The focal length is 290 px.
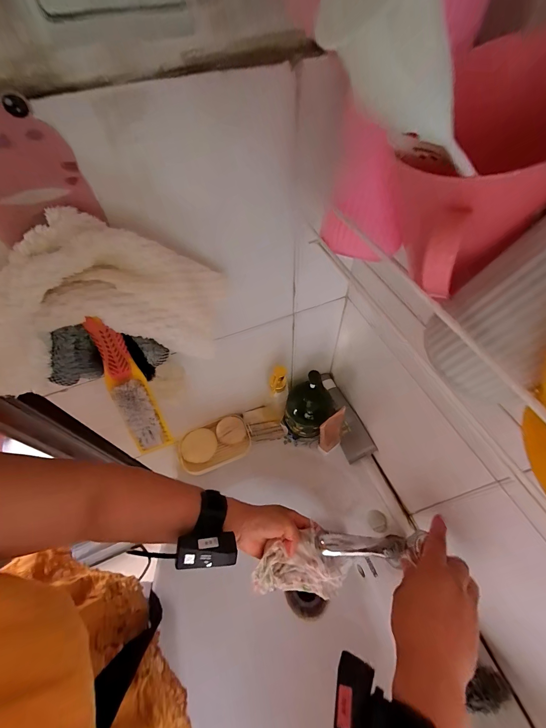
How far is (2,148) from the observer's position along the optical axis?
0.606 ft

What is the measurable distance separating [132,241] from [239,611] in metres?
0.530

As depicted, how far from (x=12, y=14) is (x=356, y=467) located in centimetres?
59.9

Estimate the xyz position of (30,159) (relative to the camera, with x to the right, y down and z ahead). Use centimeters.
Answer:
(-16.0, -13.5, 19.1)

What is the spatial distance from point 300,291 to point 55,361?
27.9 cm

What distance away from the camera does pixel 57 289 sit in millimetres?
203

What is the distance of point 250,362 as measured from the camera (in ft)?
1.520

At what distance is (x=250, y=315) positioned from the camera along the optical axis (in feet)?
1.268

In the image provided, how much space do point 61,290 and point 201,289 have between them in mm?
104

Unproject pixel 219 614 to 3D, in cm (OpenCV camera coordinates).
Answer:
(-8.1, 38.4, 44.2)

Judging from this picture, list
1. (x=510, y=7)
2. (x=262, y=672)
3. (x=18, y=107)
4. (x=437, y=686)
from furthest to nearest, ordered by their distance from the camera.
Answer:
(x=262, y=672)
(x=437, y=686)
(x=18, y=107)
(x=510, y=7)

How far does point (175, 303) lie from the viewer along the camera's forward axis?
239 mm

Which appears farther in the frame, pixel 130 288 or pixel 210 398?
pixel 210 398

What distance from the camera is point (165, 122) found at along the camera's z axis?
19.0 centimetres

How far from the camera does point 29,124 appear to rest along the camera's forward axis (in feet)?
0.588

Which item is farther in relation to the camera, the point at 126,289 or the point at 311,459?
the point at 311,459

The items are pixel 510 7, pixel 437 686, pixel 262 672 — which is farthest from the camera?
pixel 262 672

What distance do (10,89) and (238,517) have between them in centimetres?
44.9

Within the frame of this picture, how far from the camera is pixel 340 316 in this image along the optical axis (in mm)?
448

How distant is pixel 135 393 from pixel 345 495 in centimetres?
40.8

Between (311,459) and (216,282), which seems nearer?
(216,282)

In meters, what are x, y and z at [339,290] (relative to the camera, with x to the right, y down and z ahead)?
(0.093, -0.104, 0.408)

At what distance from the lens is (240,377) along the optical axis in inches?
19.14
